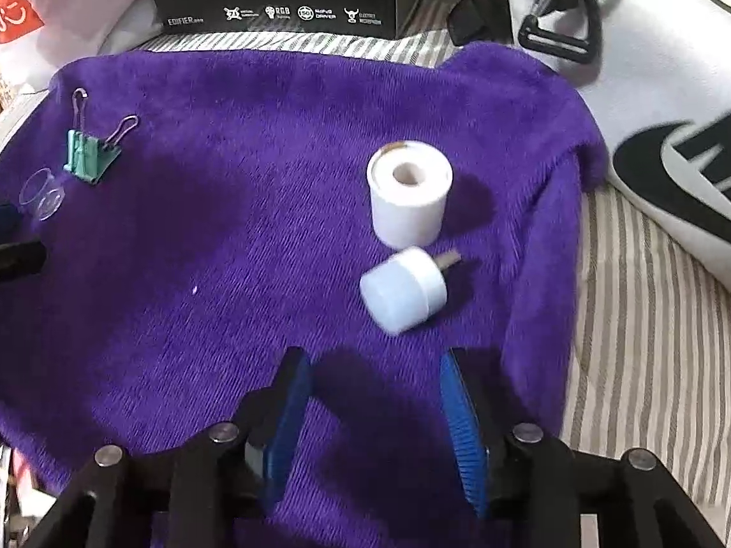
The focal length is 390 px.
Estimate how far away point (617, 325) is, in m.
0.14
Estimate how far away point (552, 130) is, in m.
0.14
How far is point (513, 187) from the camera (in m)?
0.15
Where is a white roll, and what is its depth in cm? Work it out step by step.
Position in the image: (407, 174)
Endpoints: (371, 199), (449, 190)
Size in pixels = sqrt((449 - 371)^2 + (199 - 190)^2) = 79 px
Real size ≈ 2.7 cm
Distance = focal length * real size / size in pixels = 390 * 2.7 / 79 = 13.3 cm
